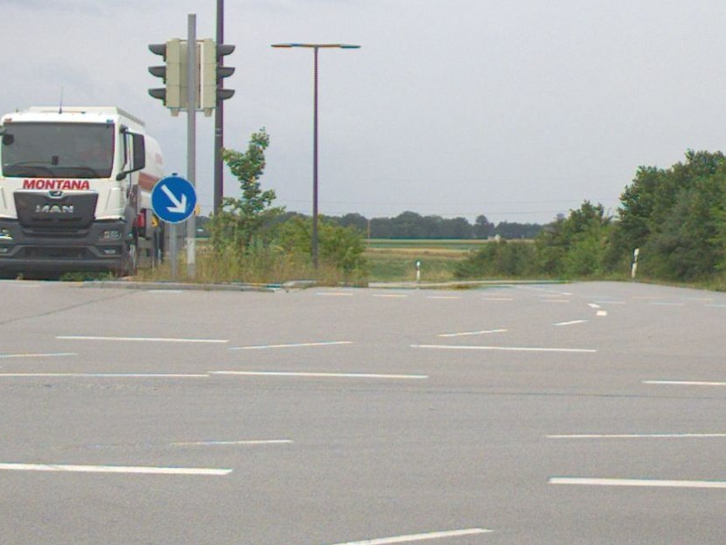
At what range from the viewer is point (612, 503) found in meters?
13.4

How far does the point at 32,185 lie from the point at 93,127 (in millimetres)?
2210

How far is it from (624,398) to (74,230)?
33819 millimetres

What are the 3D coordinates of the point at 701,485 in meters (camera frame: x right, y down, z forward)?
(1.60, 1.00, 14.10)

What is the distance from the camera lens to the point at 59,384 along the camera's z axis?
64.4ft

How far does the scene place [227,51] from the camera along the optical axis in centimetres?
4020

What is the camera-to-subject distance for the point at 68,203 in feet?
171

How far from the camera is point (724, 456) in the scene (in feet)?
50.9

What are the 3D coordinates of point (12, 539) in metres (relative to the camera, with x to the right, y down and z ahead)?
(-1.37, 1.03, 11.65)

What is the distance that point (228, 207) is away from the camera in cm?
4000

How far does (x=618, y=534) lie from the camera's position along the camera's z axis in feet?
40.0

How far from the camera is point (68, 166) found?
52476 mm

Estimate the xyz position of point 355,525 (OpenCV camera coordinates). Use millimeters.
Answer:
(-31, 1037, 12316)

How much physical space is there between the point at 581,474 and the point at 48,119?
38.8 meters

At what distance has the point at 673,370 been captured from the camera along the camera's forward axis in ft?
72.4
